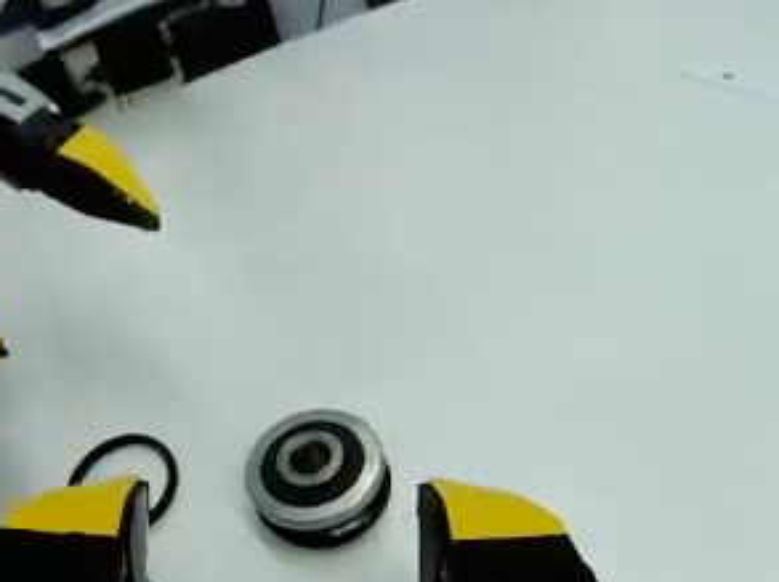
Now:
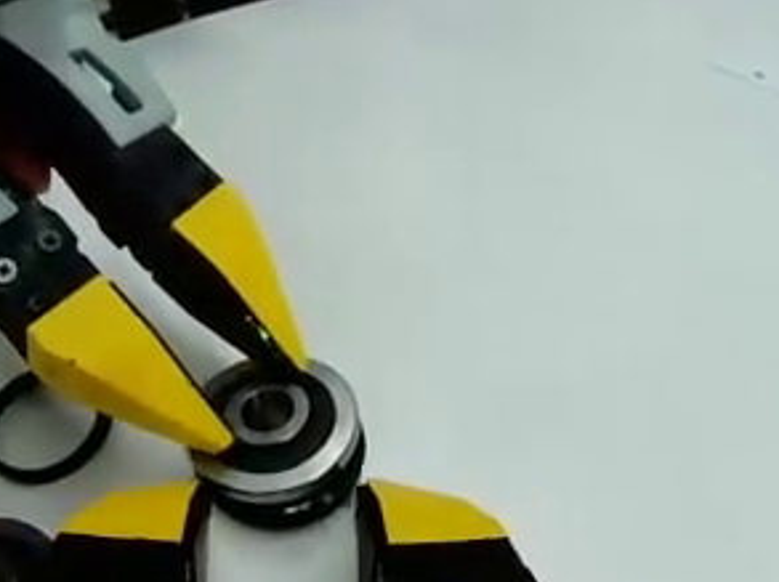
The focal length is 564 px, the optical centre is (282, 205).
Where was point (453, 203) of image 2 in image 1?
[449, 256]
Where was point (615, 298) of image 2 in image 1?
[595, 328]
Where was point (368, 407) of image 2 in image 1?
[389, 443]
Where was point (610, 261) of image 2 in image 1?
[589, 294]
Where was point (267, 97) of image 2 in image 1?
[271, 164]
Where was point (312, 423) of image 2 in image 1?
[346, 464]
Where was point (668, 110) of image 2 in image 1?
[641, 131]
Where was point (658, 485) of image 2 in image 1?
[636, 484]
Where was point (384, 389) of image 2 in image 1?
[404, 430]
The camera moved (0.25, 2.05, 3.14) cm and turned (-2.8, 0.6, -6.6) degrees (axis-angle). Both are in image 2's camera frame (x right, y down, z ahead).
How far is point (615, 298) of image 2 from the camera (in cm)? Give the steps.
Match in image 1: (595, 328)
Lens distortion: too large to triangulate
Estimated depth ≈ 16.0 cm
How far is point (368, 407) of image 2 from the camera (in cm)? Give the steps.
Match in image 1: (389, 443)
Lens distortion: too large to triangulate
Estimated depth ≈ 14.5 cm
